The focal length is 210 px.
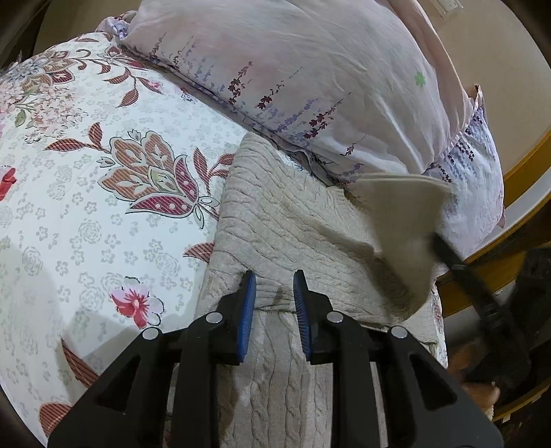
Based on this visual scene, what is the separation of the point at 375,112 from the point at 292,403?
0.284m

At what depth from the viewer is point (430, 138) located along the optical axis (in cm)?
24.4

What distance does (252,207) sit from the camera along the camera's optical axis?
5.92 inches

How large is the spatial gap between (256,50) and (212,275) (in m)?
0.206

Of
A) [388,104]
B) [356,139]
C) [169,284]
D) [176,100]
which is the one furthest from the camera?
[356,139]

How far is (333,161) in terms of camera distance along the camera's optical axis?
26.9 cm

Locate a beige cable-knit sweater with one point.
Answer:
[282,221]

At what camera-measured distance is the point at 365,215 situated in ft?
1.040

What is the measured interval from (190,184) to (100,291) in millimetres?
95

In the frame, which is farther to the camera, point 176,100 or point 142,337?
point 176,100

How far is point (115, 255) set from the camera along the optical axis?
8.4cm

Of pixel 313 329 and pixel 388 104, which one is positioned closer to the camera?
pixel 313 329

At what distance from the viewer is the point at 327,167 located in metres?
0.283

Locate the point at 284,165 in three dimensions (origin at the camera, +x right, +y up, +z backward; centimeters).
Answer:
(1.0, 6.1, -21.1)

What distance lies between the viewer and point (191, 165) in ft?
0.491

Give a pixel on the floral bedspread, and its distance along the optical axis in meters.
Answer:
(103, 179), 0.095 meters

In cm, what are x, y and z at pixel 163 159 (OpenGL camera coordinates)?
(-8.1, 4.7, -13.4)

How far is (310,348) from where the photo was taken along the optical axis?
0.217 feet

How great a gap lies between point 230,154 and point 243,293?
139 millimetres
